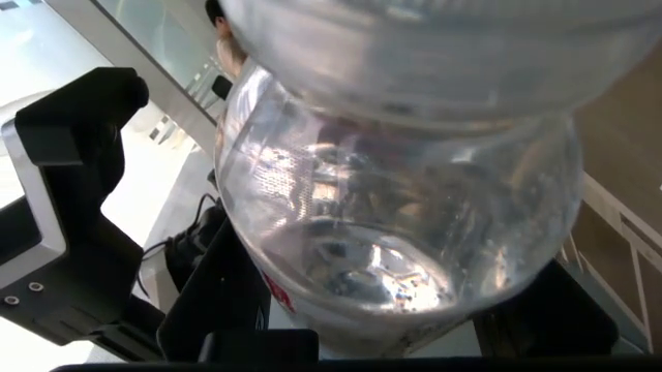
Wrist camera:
The distance from the camera to the point at x=144, y=334 is 27 centimeters.
